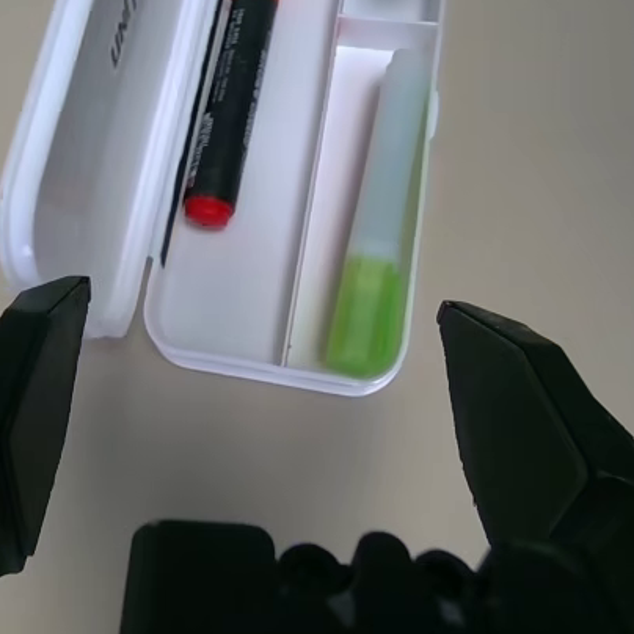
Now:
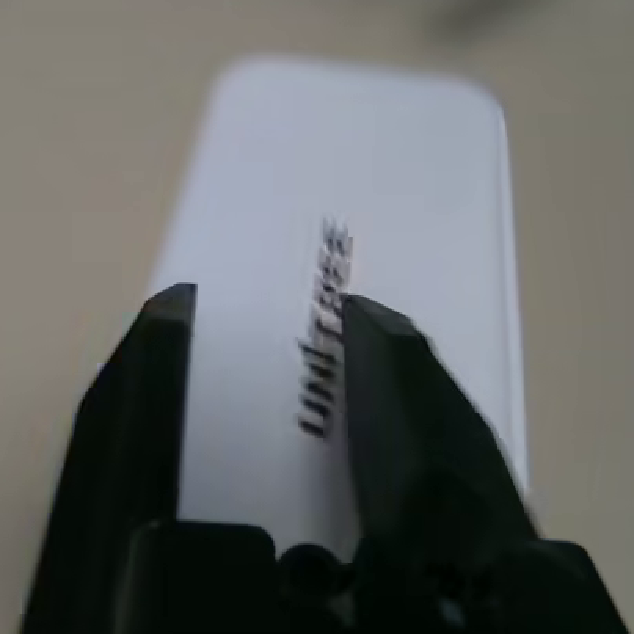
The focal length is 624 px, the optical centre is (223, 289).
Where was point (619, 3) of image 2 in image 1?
out of view
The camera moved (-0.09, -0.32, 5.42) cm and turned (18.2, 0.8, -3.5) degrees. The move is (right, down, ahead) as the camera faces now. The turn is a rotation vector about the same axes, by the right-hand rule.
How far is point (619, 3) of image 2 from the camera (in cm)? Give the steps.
Match in image 1: out of view, so can't triangulate
Estimated depth ≈ 28.1 cm
